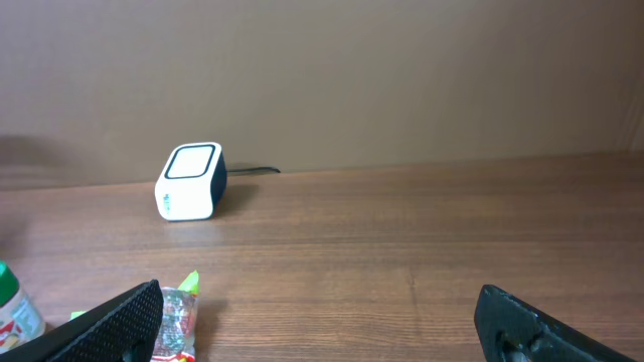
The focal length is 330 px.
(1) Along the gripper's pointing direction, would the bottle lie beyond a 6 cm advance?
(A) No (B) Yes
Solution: (B)
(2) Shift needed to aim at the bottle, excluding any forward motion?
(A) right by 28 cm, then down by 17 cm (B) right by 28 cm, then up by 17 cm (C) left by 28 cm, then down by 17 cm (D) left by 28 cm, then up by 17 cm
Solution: (C)
